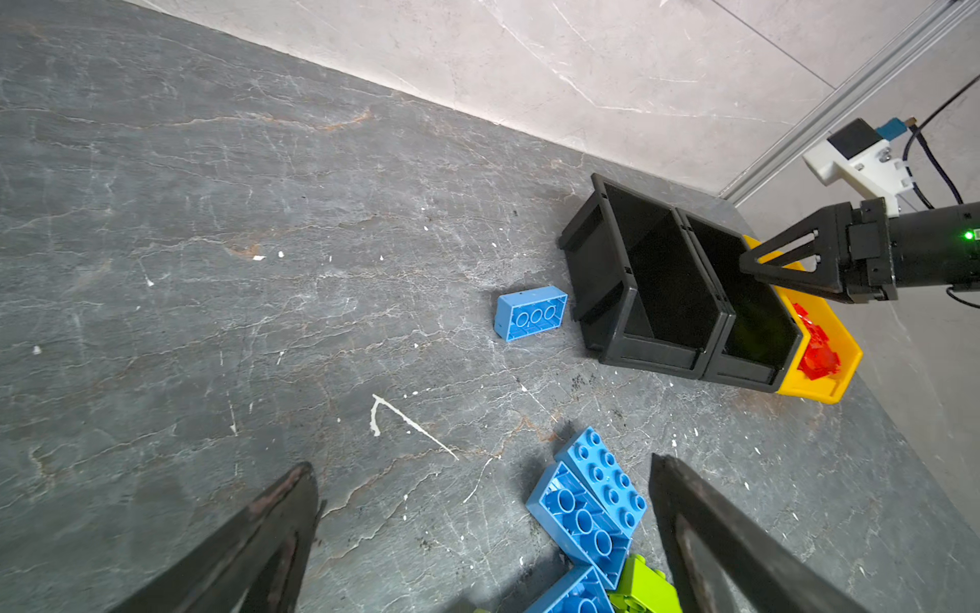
### Suppose the wrist-camera picture is spun 180 degrees. Of the blue lego at (x=529, y=311) or the blue brick at (x=573, y=518), which ends up closer to the image's top?
The blue brick.

### In a left-right flipped copy of this image, is the gripper to the left or right of the blue brick at (x=573, y=518)?
Right.

